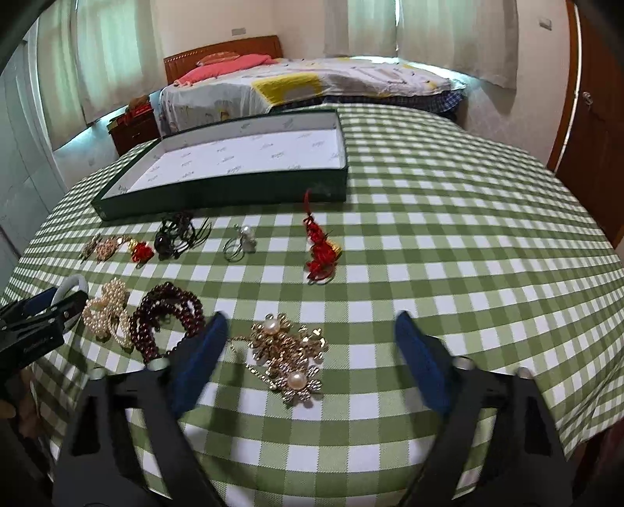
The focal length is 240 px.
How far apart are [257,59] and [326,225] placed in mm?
2400

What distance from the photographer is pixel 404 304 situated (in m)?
0.14

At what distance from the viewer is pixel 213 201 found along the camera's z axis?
0.22m

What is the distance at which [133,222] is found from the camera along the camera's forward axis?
22.9 centimetres

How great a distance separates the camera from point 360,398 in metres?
0.11

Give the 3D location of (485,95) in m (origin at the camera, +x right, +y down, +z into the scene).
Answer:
(1.136, -1.022, 1.015)

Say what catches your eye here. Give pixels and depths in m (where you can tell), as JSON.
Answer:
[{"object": "ring", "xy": [240, 241]}, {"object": "red knot tassel", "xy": [319, 250], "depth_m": 0.163}]

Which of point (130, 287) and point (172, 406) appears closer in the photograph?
point (172, 406)

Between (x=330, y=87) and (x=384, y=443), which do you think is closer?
(x=384, y=443)

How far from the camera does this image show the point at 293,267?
0.17m

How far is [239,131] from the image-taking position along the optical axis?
0.36 m

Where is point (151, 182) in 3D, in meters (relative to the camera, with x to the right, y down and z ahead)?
(-0.243, -0.104, 0.294)

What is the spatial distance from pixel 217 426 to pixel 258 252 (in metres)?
0.13

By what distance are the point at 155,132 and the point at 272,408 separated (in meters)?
2.39

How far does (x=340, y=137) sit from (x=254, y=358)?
0.847 ft

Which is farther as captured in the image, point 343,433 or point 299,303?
point 299,303

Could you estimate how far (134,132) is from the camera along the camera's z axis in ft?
4.92

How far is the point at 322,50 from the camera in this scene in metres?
1.78
